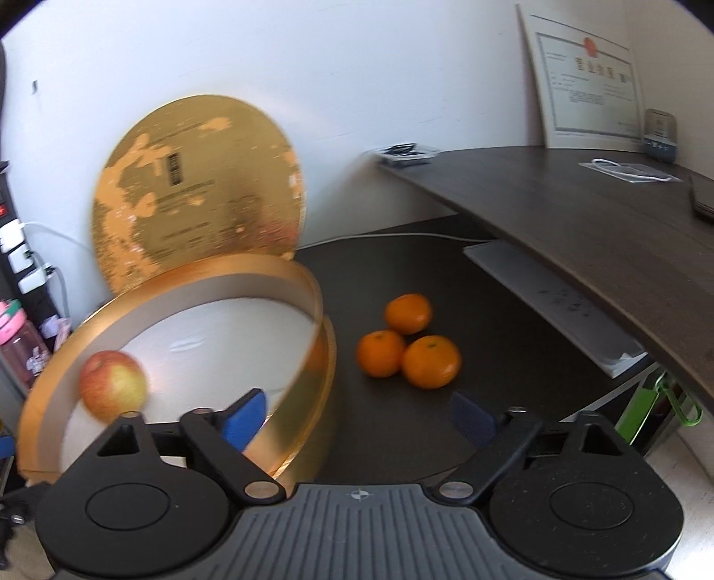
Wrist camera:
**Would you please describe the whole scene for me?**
A black gripper with blue pads reaches over a dark surface holding three oranges and a round gold container with an apple inside. A round gold lid leans against the white wall behind the container. On the right, a raised dark wooden shelf holds a framed certificate and a few small items.

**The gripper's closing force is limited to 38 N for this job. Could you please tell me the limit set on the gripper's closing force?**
The gripper's closing force is limited to 38 N.

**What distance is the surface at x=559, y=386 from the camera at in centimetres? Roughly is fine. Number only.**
25

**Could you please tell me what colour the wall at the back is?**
The wall at the back is white.

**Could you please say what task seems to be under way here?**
The gripper seems to be gathering fruit into the round container, or taking it out.

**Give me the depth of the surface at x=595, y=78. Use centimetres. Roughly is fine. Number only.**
47

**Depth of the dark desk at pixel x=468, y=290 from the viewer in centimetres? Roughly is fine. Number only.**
40

